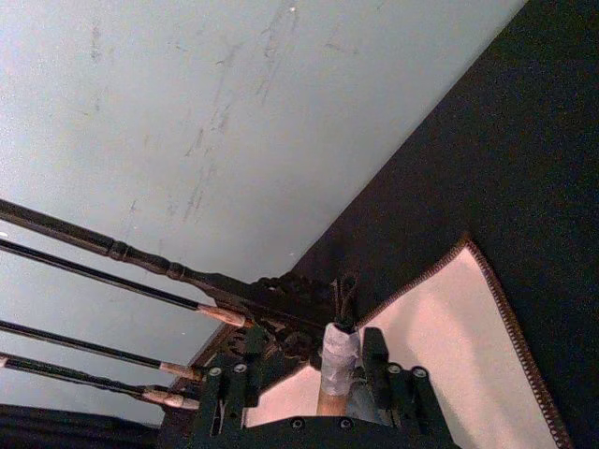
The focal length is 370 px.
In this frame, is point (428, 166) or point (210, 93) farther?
point (210, 93)

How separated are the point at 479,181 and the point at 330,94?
0.510ft

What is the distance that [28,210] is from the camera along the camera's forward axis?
0.758 feet

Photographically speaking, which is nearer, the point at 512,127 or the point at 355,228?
the point at 512,127

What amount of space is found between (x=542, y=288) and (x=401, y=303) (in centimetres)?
10.5

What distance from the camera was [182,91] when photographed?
1.107ft

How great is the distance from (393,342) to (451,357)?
56 mm

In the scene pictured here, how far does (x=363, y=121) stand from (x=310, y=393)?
0.884 ft

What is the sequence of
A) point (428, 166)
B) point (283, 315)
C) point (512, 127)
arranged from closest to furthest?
point (512, 127), point (283, 315), point (428, 166)

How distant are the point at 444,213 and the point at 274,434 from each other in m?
0.23

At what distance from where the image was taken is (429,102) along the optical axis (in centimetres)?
34.5

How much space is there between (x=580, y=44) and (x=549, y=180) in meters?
0.09

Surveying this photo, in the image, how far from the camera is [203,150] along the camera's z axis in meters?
0.38

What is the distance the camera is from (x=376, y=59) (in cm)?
31.7

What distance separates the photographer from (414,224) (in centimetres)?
30.8

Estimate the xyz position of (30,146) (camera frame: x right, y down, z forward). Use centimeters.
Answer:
(-27.8, -8.2, 38.0)

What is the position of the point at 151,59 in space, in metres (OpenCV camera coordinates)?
(-0.127, -0.144, 0.317)

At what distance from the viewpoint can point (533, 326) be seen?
0.19m

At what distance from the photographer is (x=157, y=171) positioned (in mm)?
403

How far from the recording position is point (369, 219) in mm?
375

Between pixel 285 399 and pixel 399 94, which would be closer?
pixel 399 94

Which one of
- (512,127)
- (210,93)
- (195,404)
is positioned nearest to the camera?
(512,127)

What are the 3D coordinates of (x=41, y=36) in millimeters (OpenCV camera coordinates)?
(-213, -157, 304)
